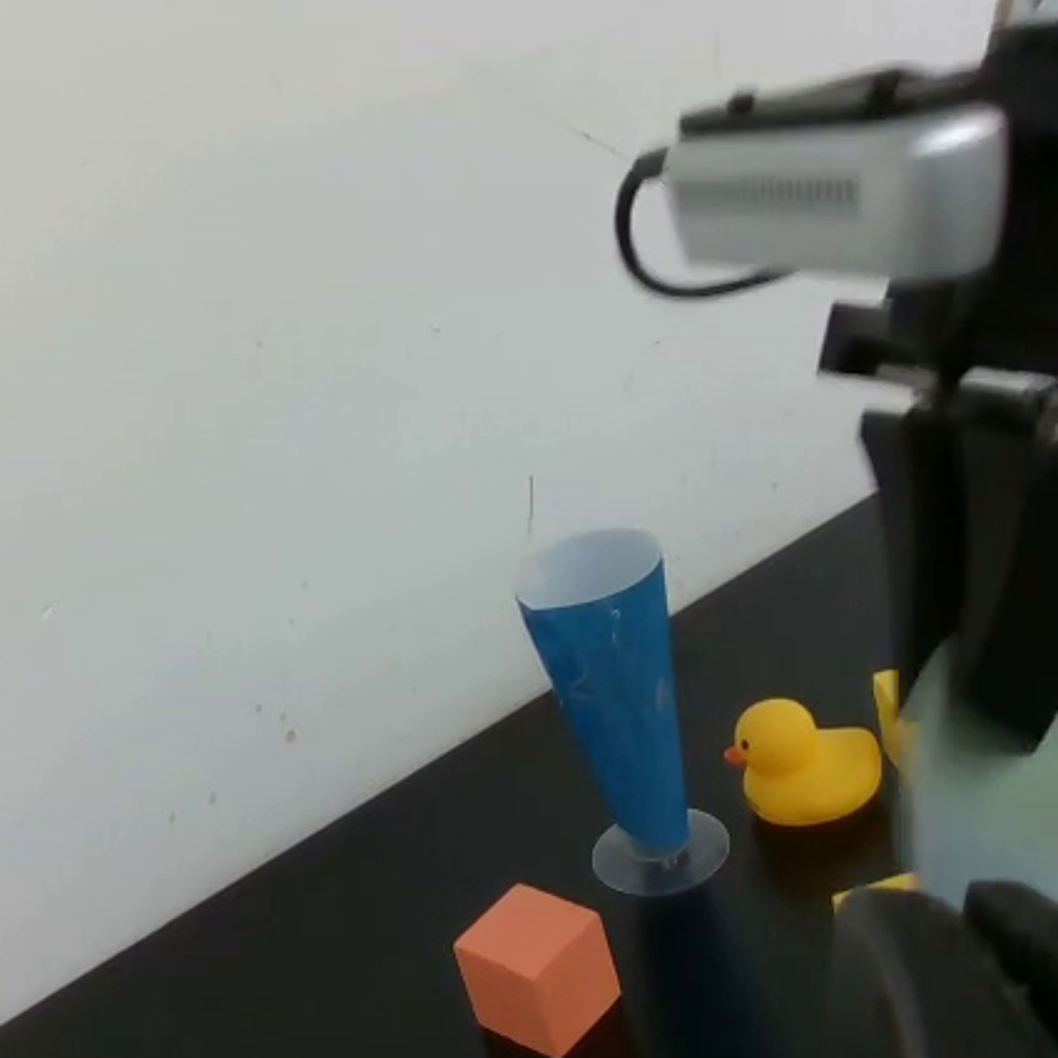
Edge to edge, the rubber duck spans five centimetres.
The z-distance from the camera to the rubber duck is fifty-eight centimetres.
